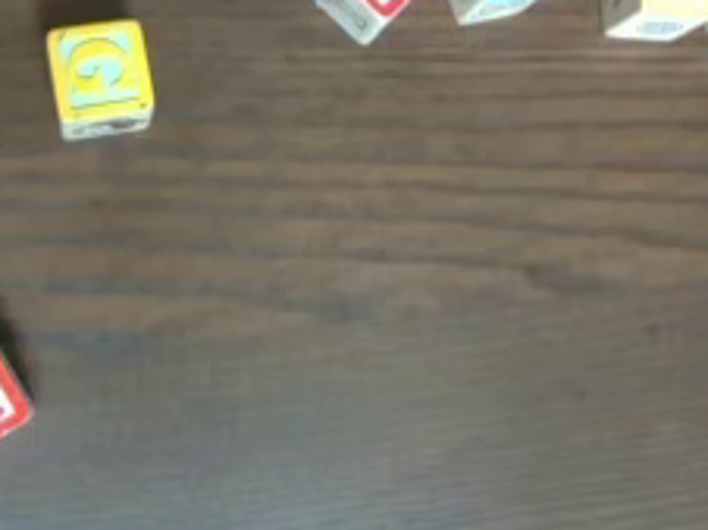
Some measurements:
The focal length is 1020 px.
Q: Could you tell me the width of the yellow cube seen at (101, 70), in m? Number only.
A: 0.030
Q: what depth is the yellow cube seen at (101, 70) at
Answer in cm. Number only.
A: 32.3
